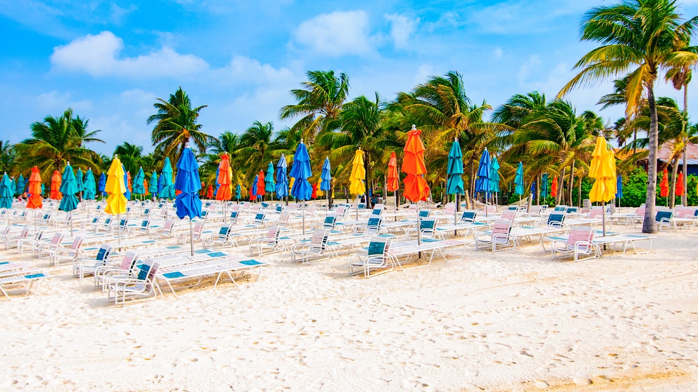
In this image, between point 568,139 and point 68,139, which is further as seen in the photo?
point 68,139

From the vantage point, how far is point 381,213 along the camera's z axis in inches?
559

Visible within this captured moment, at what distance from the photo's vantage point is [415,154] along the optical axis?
9.72m

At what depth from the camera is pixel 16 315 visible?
6.24 meters

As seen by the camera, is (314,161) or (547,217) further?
(314,161)

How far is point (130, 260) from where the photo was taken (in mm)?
7595

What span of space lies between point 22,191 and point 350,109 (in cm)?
2369

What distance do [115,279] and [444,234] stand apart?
941 cm

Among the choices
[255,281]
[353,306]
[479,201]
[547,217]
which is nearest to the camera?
[353,306]

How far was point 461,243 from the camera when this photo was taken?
31.5ft

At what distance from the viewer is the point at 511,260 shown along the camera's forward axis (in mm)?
9404

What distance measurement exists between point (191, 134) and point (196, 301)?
87.1 feet

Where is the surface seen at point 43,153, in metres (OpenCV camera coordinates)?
(-20.60, -2.85, 31.25)

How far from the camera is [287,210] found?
20005 millimetres

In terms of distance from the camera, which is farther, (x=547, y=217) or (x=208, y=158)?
(x=208, y=158)

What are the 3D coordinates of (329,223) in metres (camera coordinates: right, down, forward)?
(-0.57, 0.81, 13.73)

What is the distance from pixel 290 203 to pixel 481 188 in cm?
2227

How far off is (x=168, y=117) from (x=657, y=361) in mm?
32605

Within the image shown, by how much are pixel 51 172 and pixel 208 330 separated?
3240 centimetres

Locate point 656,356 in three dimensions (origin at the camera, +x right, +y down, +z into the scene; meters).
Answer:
(2.84, 1.49, 4.31)

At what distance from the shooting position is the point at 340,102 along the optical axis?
1110 inches

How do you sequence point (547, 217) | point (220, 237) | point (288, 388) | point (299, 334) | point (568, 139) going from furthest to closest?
point (568, 139) → point (547, 217) → point (220, 237) → point (299, 334) → point (288, 388)

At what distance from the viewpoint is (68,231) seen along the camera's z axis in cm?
1519
